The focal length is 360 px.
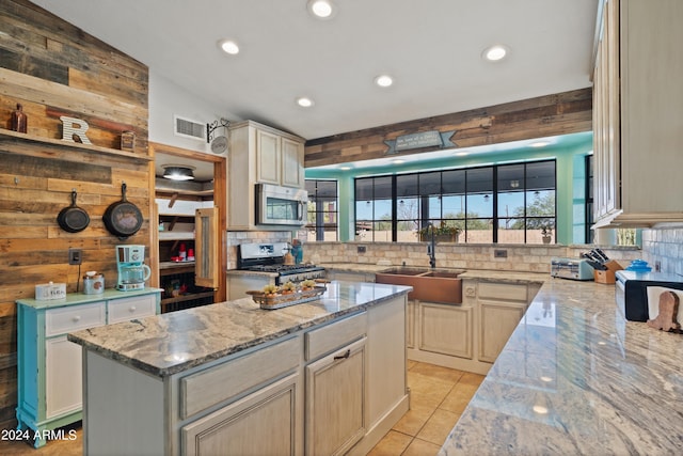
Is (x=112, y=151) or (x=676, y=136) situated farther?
(x=112, y=151)

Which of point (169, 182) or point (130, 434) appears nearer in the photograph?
point (130, 434)

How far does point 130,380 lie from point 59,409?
180cm

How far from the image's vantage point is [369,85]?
3328mm

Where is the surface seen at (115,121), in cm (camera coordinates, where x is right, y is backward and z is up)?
(-198, -318, 94)

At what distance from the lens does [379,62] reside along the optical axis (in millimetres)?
2980

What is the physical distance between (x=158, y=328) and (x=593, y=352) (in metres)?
1.73

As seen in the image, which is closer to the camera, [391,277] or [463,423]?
[463,423]

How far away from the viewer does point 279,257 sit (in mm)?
4590

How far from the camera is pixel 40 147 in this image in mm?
2705

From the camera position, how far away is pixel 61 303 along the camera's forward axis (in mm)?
2490

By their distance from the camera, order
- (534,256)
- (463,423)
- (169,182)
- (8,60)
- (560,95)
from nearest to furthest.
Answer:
(463,423) < (8,60) < (560,95) < (534,256) < (169,182)

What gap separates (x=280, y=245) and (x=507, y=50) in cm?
321

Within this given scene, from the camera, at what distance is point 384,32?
8.62 feet

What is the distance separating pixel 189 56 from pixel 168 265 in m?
2.60

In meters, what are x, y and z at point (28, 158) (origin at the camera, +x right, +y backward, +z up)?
(-2.31, -2.67, 0.51)

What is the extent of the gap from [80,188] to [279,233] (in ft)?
7.26

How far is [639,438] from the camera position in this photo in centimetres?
79

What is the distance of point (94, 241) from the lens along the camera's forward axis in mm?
3039

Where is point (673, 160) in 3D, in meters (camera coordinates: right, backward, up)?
(1.10, -1.20, 0.22)

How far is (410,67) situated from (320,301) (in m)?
2.08

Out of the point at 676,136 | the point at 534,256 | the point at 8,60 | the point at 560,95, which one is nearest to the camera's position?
the point at 676,136

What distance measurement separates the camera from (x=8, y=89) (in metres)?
2.60
